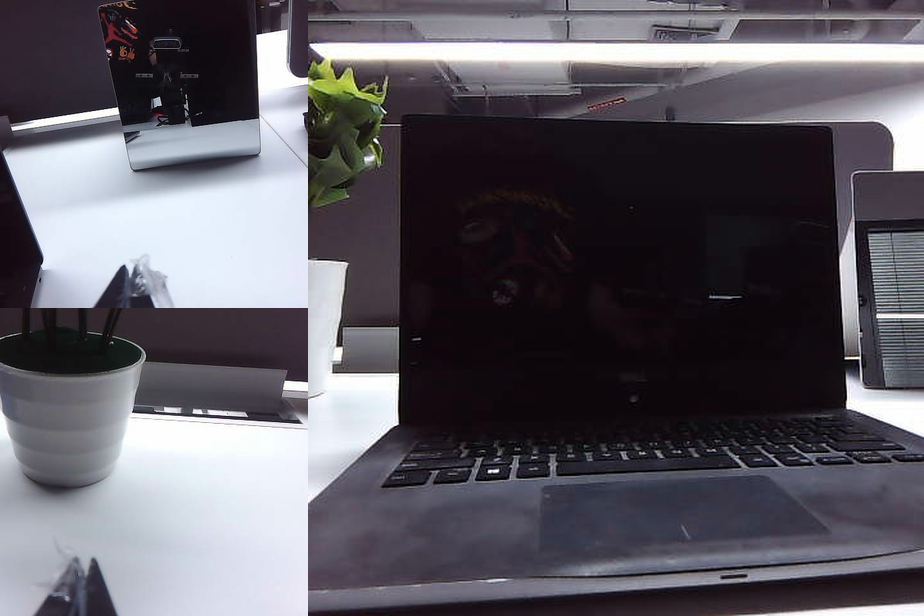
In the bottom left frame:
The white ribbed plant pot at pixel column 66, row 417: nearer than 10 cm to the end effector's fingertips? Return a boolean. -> False
